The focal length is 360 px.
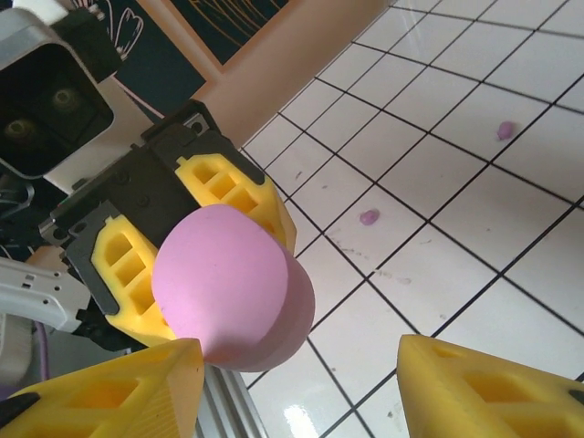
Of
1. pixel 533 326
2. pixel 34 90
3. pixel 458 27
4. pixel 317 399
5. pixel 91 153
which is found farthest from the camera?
pixel 458 27

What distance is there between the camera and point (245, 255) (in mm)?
103

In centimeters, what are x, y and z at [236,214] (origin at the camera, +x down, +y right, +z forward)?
(-0.3, -1.8, 11.6)

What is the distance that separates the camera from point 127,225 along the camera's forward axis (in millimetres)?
140

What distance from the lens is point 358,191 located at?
50.7cm

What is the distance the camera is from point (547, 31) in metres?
0.476

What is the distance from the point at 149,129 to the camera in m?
0.176

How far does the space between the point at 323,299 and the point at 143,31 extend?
533 millimetres

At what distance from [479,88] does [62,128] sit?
0.514 meters

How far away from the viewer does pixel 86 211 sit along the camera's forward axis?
156 mm

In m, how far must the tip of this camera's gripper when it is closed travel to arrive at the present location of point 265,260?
0.027

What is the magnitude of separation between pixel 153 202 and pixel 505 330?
1.073 ft

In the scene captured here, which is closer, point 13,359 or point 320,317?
point 320,317

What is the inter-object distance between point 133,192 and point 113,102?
0.039 m

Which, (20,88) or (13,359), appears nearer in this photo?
(20,88)

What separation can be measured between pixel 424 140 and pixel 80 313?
48.8 cm

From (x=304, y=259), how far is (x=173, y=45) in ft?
1.490

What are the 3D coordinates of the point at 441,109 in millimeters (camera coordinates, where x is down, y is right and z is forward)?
(-158, 209, 502)

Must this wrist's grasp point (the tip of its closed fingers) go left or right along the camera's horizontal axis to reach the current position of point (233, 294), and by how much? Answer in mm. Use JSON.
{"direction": "left", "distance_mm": 18}

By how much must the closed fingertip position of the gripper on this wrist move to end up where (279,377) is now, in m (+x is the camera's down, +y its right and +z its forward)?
(0.148, -0.016, 0.331)

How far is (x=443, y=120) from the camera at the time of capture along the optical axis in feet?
1.611

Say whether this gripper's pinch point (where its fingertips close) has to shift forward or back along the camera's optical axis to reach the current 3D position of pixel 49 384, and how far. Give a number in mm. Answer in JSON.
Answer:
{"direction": "back", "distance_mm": 26}

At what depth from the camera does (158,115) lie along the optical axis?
0.683 meters

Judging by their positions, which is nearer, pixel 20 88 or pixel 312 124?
pixel 20 88

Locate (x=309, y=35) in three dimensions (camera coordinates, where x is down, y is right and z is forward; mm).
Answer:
(-388, 37, 740)

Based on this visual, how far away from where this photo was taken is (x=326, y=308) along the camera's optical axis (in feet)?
1.439

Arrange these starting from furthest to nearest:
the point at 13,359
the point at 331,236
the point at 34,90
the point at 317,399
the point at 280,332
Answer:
the point at 13,359
the point at 331,236
the point at 317,399
the point at 34,90
the point at 280,332
